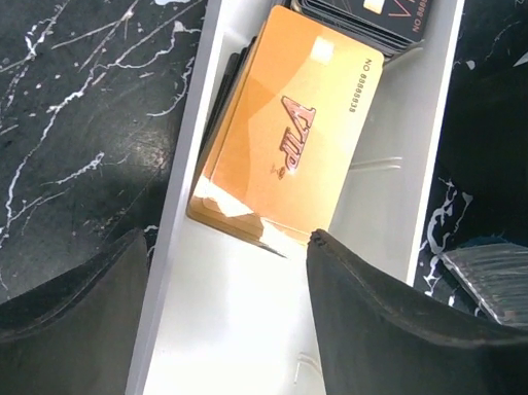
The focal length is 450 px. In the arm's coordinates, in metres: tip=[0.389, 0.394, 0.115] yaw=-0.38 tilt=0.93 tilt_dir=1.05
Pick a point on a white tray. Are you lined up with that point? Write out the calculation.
White tray: at (225, 366)
Spot straight below the gripper: (197, 228)
Offset right in the picture ≈ 0.023 m
Offset up in the picture ≈ -0.080 m
Picture right, in the arm's axes = (cos(yaw), sin(yaw)) = (cos(-0.38), sin(-0.38)) = (0.929, -0.371)
Picture up, in the arm's axes = (-sin(yaw), cos(yaw)) = (0.371, 0.929)
Move = offset right × picture right + offset up × picture up = 0.023 × (0.929, -0.371) + (-0.080) × (0.371, 0.929) = (-0.008, -0.083) m
Target = tip + move = (0.389, 0.394) + (-0.008, -0.083) = (0.381, 0.311) m
Distance to move = √((-0.008)² + (-0.083)²) = 0.083 m
Lined up (within 0.02 m)? 0.083 ≥ 0.02, so no
